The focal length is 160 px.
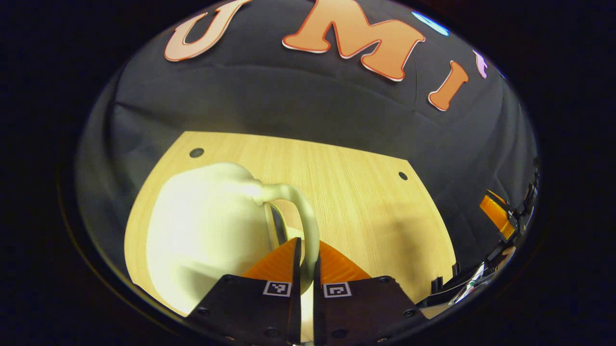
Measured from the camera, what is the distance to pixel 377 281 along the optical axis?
63 millimetres

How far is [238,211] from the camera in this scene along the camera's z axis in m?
0.156

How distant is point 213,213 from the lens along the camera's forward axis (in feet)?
0.495

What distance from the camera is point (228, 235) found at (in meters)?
0.141

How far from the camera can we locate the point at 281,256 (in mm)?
104

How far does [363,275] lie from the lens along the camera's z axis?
3.05 inches

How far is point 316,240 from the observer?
115 millimetres

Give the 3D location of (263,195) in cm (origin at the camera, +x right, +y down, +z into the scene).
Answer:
(-4.5, 2.3, 15.4)

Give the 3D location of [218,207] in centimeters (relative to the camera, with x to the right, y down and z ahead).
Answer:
(-10.3, 4.3, 15.5)

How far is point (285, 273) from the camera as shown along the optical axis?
0.268 feet

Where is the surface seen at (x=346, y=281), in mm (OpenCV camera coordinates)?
(23, 72, 69)

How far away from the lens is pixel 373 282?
2.48 inches
